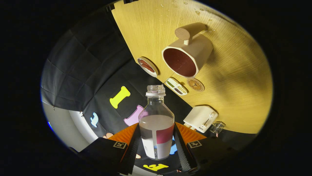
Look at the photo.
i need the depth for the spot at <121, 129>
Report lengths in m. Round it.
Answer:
0.75 metres
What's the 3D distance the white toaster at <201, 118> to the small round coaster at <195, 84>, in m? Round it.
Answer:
0.21 metres
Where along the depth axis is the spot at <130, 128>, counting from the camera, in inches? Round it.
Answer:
4 inches
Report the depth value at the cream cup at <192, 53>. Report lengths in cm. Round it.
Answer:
9 centimetres
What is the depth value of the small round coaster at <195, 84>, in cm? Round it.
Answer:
34 centimetres
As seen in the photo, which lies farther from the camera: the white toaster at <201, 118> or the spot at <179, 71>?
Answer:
the white toaster at <201, 118>
